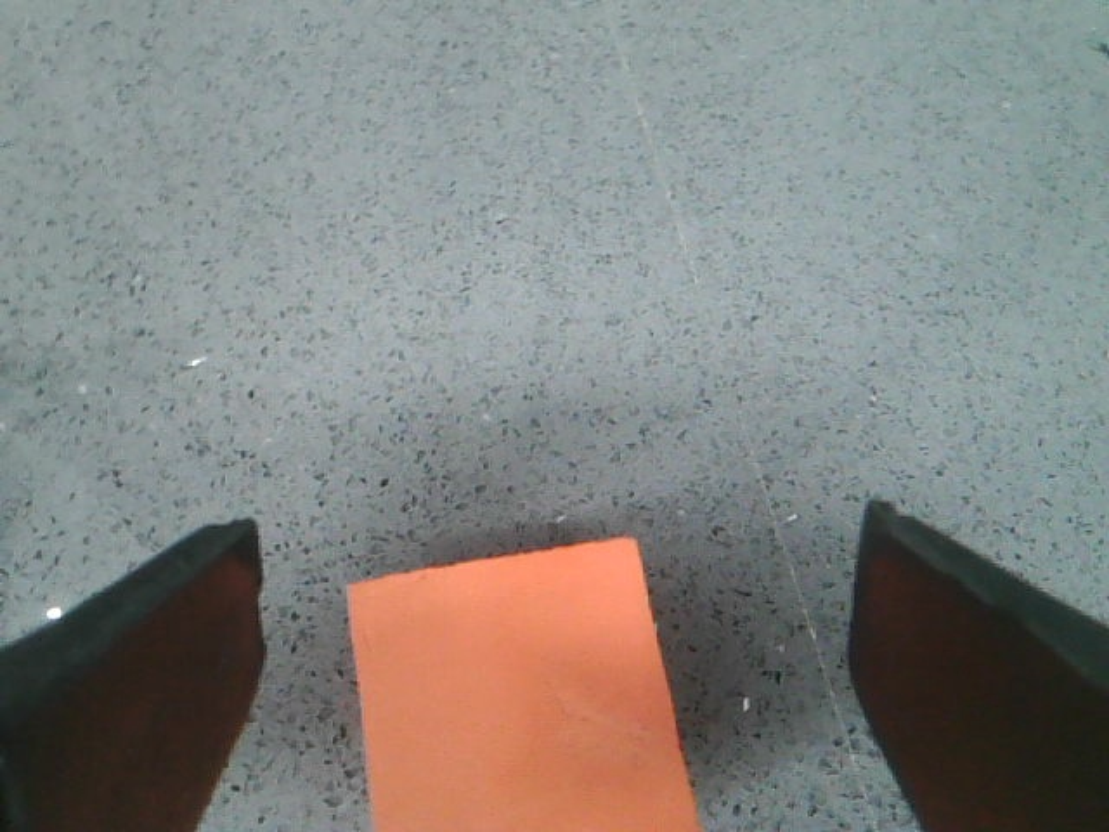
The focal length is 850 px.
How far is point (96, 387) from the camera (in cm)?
23.7
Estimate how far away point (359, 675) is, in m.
0.158
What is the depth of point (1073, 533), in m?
0.258
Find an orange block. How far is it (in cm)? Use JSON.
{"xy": [517, 709], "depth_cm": 15.9}
